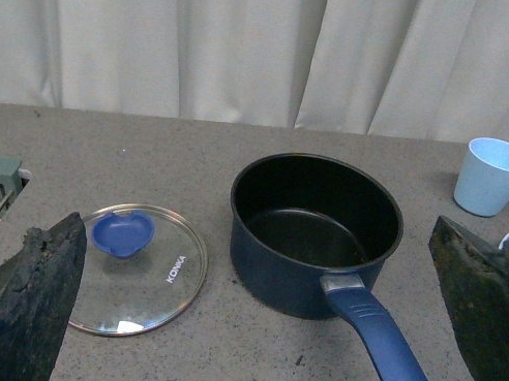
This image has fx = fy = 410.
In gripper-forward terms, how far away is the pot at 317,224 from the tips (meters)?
~0.314 m

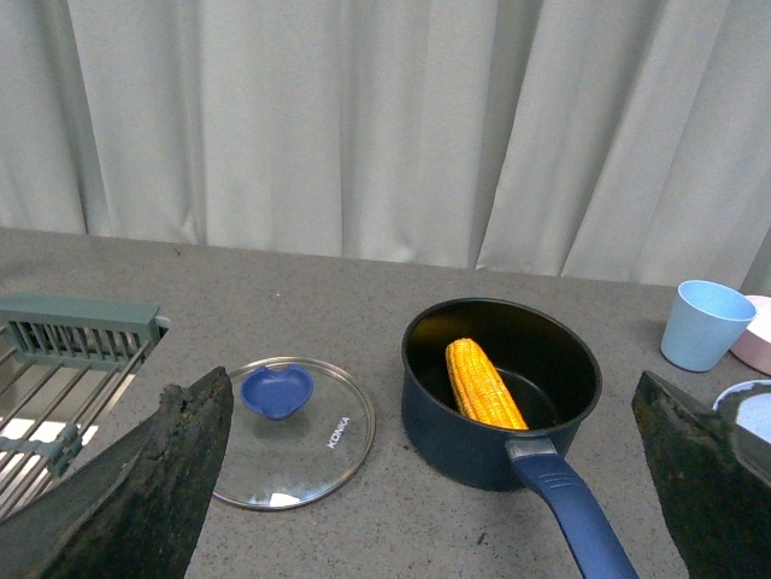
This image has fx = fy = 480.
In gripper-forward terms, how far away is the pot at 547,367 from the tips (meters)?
~0.303 m

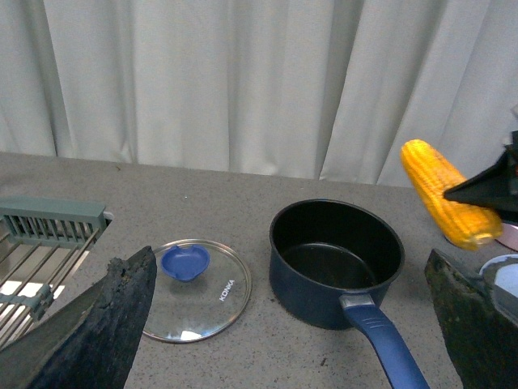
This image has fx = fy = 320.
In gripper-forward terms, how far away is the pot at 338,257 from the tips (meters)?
~0.312 m

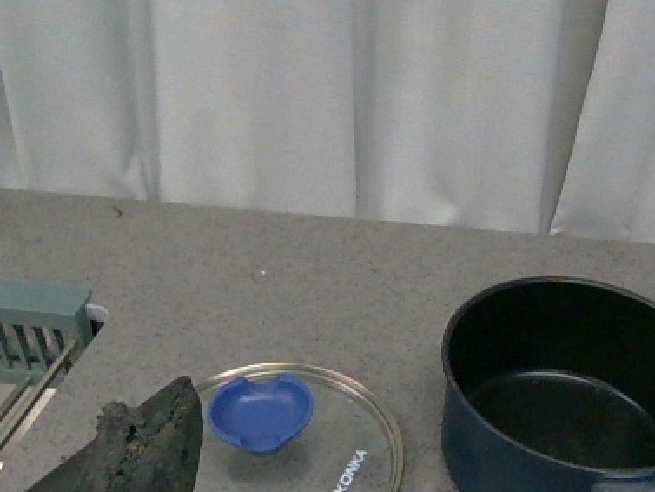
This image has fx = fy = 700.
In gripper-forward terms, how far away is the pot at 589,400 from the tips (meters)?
~0.310 m

